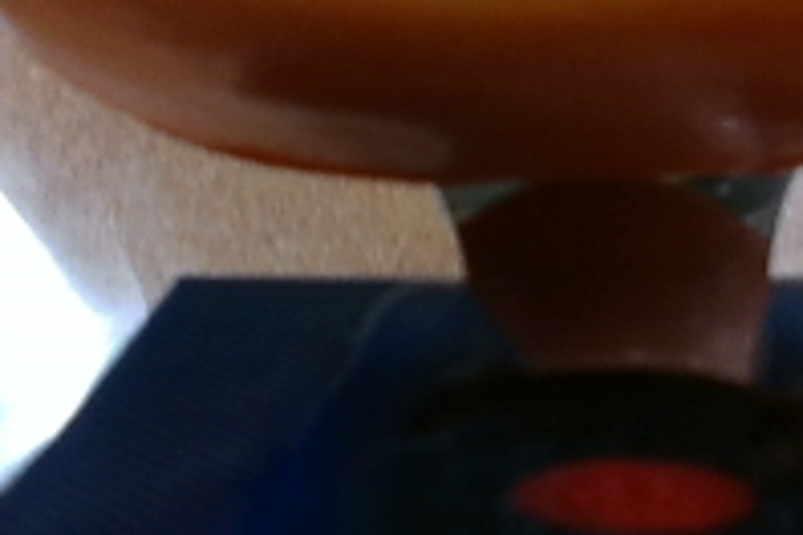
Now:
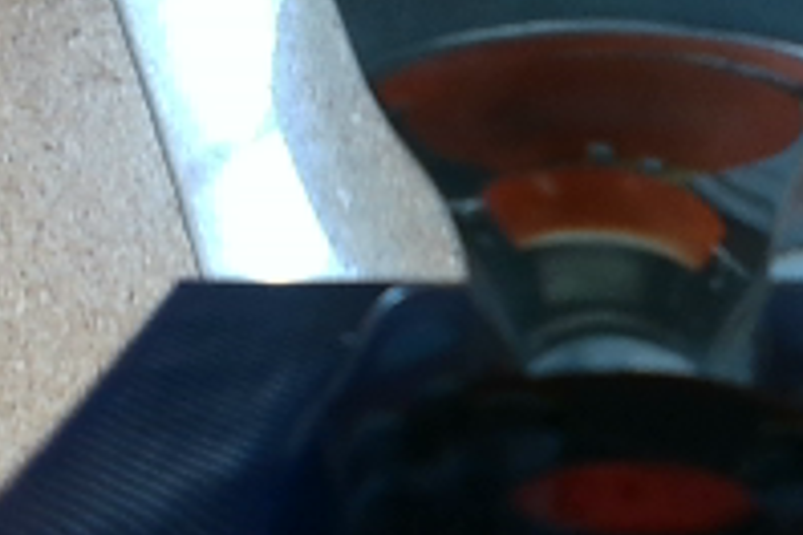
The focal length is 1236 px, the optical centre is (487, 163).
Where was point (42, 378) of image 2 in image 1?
out of view
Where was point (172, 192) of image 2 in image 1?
out of view
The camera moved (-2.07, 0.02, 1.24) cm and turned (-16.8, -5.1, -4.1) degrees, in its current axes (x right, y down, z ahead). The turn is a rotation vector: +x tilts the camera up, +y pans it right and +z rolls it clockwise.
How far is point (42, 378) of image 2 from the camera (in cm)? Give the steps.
Match in image 1: out of view, so can't triangulate
Estimated depth ≈ 27.7 cm
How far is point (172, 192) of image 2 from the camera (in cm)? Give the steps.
Match in image 1: out of view, so can't triangulate
Estimated depth ≈ 26.8 cm
